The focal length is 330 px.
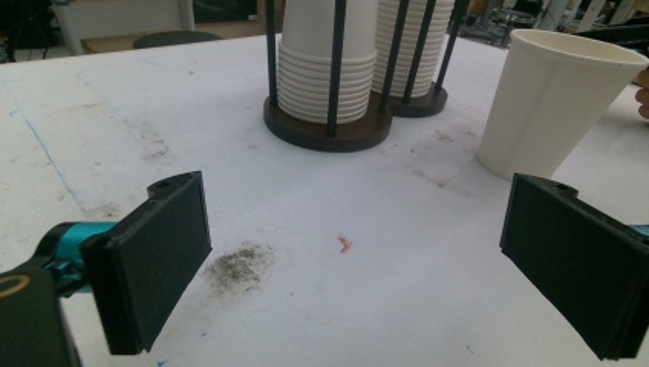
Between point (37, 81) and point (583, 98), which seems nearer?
point (583, 98)

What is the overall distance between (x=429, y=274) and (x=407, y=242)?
0.072 ft

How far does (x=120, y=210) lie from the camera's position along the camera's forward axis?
0.577 ft

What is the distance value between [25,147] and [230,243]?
0.530 ft

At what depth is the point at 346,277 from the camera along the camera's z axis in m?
0.156

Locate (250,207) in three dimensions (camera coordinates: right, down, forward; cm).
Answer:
(-4.2, 1.3, 18.8)

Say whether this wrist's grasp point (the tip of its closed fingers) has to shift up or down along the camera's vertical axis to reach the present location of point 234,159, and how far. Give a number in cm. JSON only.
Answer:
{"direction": "up", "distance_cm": 2.4}

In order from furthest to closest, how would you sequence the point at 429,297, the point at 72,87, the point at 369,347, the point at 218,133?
the point at 72,87
the point at 218,133
the point at 429,297
the point at 369,347

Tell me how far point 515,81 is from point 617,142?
195 mm

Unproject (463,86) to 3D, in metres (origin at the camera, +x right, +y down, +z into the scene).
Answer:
(0.168, -0.119, 0.403)

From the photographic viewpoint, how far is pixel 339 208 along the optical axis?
196 mm

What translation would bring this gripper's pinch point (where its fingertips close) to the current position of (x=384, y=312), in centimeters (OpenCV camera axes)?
(1.6, 4.8, 3.0)

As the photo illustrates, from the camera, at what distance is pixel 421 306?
5.83 inches

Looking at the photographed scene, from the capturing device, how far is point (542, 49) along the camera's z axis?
0.192 m

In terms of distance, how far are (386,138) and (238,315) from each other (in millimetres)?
186

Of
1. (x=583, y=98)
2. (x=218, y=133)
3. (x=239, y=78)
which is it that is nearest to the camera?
(x=583, y=98)

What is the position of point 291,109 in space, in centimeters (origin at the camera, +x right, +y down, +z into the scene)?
(-2.6, -5.8, 26.0)

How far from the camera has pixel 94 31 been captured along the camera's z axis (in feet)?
5.076

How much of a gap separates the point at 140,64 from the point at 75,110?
0.115m

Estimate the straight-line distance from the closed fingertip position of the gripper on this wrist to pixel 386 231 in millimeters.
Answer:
77

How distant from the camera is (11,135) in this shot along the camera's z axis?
22.1 centimetres

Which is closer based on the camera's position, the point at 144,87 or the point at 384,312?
the point at 384,312

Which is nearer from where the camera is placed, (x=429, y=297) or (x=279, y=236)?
(x=429, y=297)

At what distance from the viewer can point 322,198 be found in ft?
0.663

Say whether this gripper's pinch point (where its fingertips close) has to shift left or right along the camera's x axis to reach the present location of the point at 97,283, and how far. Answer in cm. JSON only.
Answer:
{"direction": "left", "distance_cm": 5.1}

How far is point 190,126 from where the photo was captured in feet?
0.839

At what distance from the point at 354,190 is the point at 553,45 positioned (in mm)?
177
